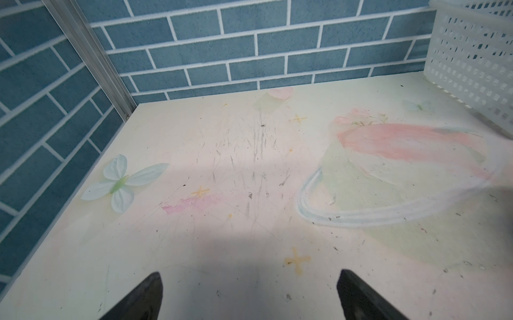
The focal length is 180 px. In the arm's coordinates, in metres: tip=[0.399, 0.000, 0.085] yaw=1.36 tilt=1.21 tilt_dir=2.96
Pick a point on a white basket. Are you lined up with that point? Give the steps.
White basket: at (455, 66)
Where the gripper would land, going straight down: (255, 306)
Offset right in the picture ≈ 0.319 m
Offset up in the picture ≈ 0.273 m
Picture right, in the arm's axes = (cos(yaw), sin(yaw)) = (cos(1.36), sin(1.36)) = (0.209, 0.978)
Picture up, in the arm's axes = (-sin(yaw), cos(yaw)) = (-0.978, 0.209)
Move = offset right · picture right + offset up · picture up = 0.319 · (0.209, 0.978) + 0.273 · (-0.978, 0.209) = (-0.200, 0.369) m
Target = tip + move = (0.399, 0.000) + (-0.200, 0.369) = (0.199, 0.369) m
Length of the move = √((-0.200)² + 0.369²) = 0.420 m
Lined up (within 0.02 m)? 0.420 ≥ 0.02, so no
